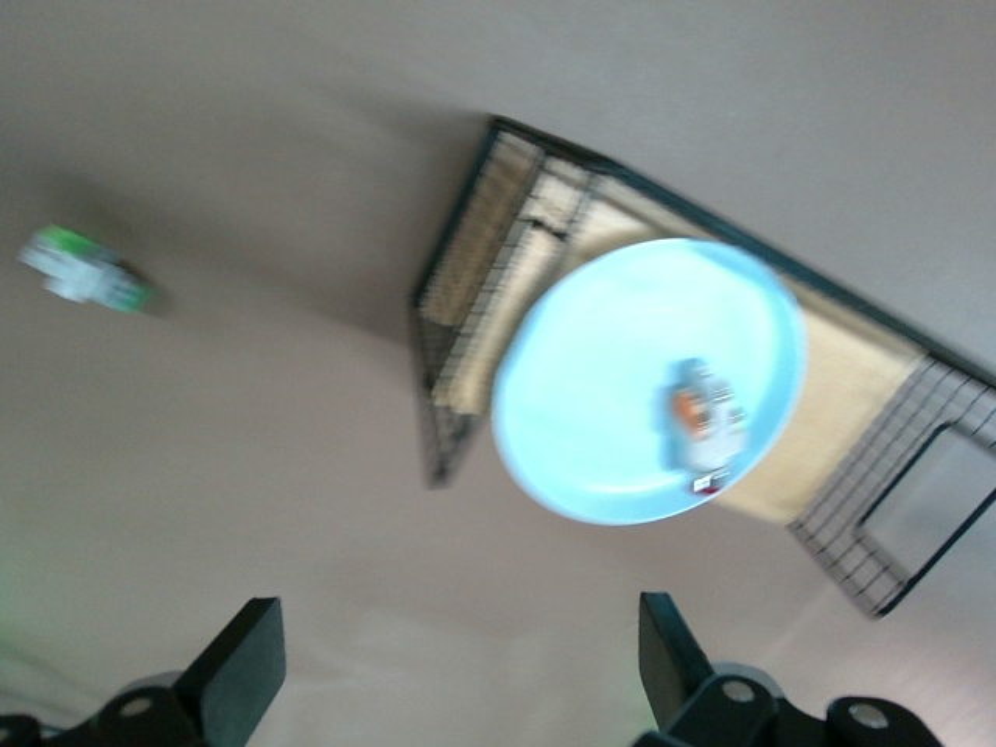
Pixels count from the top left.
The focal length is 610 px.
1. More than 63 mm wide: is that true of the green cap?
nope
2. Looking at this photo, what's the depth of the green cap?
The camera is 403 mm from the green cap.
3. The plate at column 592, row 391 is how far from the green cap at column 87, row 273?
It's about 345 mm.
